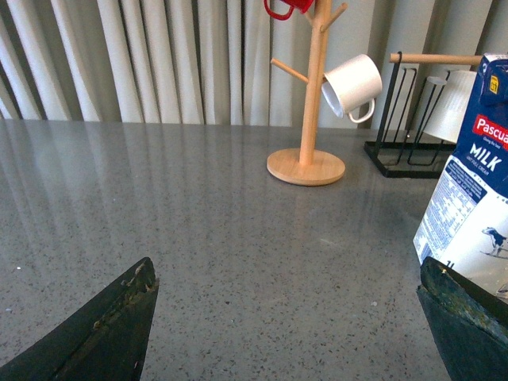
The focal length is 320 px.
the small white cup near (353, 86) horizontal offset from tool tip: right 12.8cm
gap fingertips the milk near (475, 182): 23.6cm
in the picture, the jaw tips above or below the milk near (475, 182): below
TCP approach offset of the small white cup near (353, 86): 36.9cm
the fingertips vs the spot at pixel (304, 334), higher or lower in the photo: higher
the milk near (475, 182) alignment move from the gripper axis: right 17.4cm, down 5.1cm
